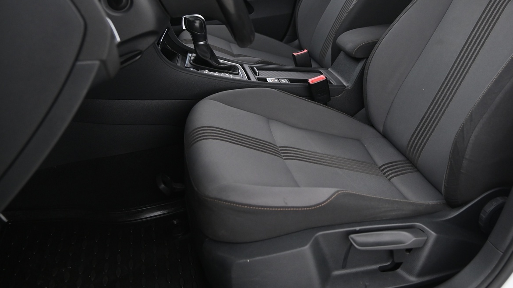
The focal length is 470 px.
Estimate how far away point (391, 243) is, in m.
0.86
